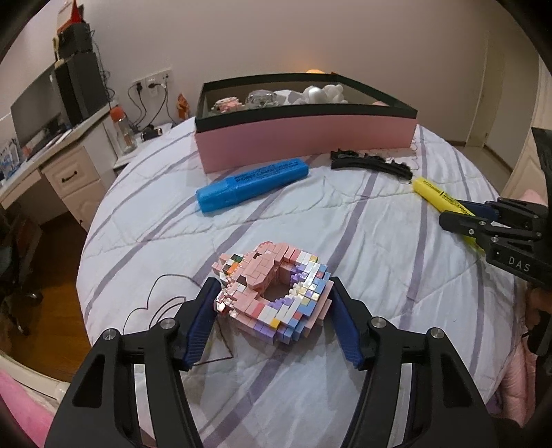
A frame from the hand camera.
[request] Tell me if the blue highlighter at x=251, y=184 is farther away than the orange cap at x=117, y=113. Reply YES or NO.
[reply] NO
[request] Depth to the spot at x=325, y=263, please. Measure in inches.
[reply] ~5.2 in
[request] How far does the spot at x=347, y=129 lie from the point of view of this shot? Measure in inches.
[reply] ~8.3 in
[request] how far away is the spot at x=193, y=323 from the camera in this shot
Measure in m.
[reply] ~0.076 m
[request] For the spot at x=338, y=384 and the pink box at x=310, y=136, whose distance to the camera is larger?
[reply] the pink box at x=310, y=136
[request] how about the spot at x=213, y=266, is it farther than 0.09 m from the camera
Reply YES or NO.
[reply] YES
